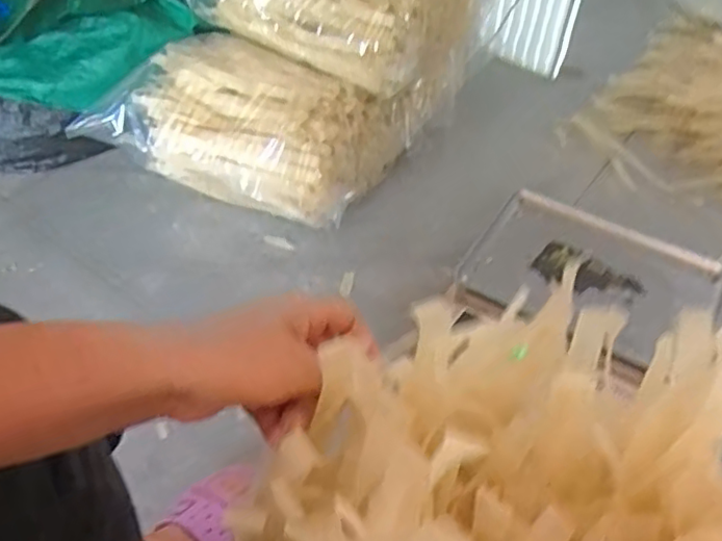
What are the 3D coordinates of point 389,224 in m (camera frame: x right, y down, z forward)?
(0.052, -0.084, 1.183)

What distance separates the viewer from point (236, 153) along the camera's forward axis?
1026mm

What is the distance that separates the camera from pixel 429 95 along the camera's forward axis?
1.202 m

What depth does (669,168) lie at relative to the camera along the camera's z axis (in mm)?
1297

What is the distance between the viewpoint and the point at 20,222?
46.35 inches

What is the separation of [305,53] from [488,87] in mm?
534

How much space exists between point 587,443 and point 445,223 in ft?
2.676

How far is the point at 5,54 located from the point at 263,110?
0.446m

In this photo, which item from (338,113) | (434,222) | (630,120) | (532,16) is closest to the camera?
(338,113)

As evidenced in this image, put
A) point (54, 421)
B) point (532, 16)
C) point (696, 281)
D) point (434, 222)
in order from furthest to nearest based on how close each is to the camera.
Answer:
1. point (532, 16)
2. point (434, 222)
3. point (696, 281)
4. point (54, 421)

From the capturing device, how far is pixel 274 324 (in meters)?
0.327

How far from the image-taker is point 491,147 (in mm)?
1166

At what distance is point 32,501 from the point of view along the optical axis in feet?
1.265

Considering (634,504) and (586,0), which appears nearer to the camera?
(634,504)

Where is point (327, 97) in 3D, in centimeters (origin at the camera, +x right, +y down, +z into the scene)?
(-5.3, -26.9, 100.9)

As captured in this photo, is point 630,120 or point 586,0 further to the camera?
point 586,0

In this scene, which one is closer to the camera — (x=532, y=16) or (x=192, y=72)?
(x=192, y=72)

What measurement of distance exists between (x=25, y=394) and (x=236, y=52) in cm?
90.1

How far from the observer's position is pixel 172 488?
761 millimetres

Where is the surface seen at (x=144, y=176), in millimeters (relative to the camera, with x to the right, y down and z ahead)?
(-390, -169, 1166)

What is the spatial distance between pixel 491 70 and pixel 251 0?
590mm

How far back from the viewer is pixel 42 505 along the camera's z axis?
0.393 metres

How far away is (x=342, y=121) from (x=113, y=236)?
0.467m
